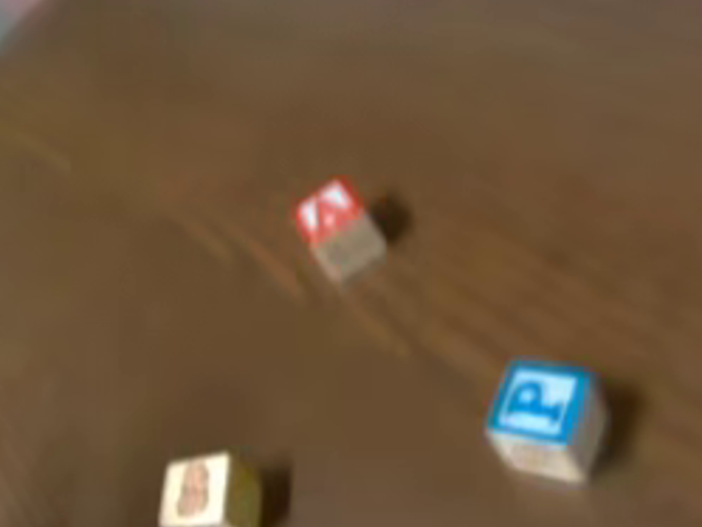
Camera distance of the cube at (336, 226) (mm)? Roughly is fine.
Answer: 422 millimetres
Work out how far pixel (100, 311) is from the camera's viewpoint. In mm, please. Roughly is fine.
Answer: 510 millimetres
